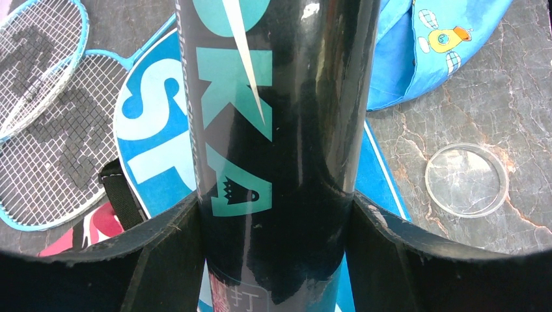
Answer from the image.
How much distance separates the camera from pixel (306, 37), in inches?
2.7 in

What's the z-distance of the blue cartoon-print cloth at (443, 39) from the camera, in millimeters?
246 mm

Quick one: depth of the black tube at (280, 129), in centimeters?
7.8 cm

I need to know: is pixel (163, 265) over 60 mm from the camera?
yep

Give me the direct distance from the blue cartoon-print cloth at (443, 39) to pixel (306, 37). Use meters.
0.237 m

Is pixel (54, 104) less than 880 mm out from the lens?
yep

